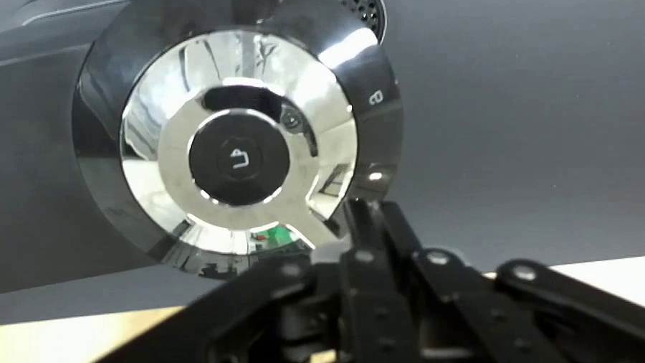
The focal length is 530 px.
- point (x=438, y=202) distance to camera: 59.2 centimetres
- point (x=297, y=296) range from camera: 11.7 centimetres
- deeper object, point (x=48, y=57) vs point (x=68, y=275): point (x=68, y=275)
- proximity winner point (x=557, y=276) vs point (x=216, y=258): point (x=557, y=276)
- point (x=438, y=202) → point (x=189, y=239) length: 41.1 centimetres
- point (x=189, y=239) depth estimate: 22.5 centimetres
